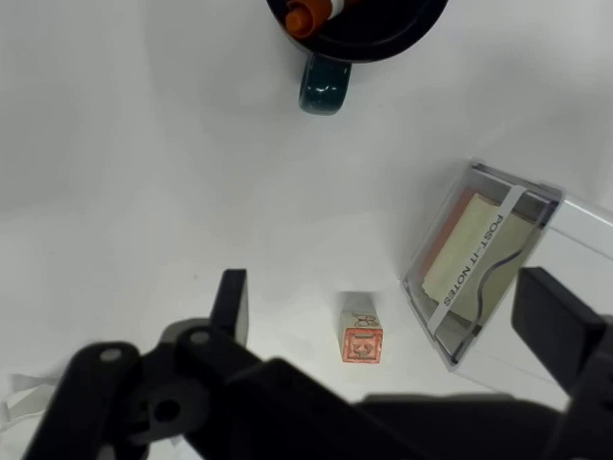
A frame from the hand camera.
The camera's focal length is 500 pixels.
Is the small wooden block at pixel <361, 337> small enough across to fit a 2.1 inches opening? Yes
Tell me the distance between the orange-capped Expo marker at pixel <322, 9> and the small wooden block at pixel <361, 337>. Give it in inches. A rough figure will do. 10 inches
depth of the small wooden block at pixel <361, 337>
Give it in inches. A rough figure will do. 15 inches
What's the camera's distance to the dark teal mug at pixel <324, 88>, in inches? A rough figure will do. 11 inches
